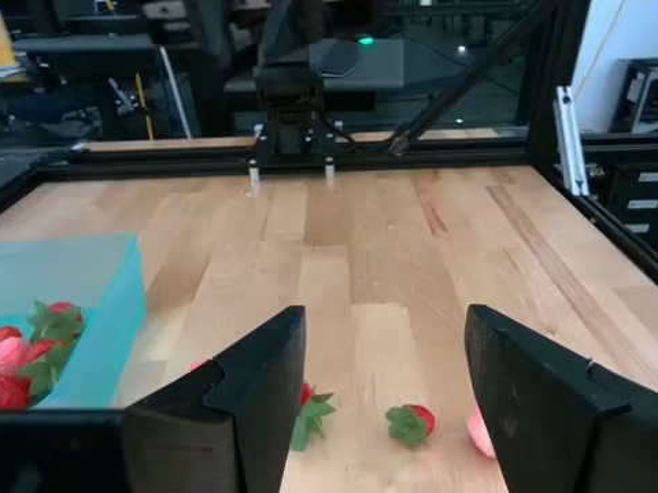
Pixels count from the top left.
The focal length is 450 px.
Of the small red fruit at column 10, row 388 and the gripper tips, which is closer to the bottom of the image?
The small red fruit at column 10, row 388 is nearer the bottom of the image than the gripper tips.
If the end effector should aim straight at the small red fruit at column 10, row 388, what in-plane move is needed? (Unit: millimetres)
Just 228 mm to the left and 124 mm down.
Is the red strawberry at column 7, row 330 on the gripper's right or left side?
From what I can see, left.
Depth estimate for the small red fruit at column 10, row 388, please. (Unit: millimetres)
Roughly 283 mm from the viewpoint.
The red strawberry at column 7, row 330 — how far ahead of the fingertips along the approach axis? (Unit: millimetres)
196 mm ahead.
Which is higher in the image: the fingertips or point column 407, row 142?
In the image, point column 407, row 142 appears higher than the fingertips.
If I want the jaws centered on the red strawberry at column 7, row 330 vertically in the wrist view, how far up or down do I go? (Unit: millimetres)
Go 116 mm down.
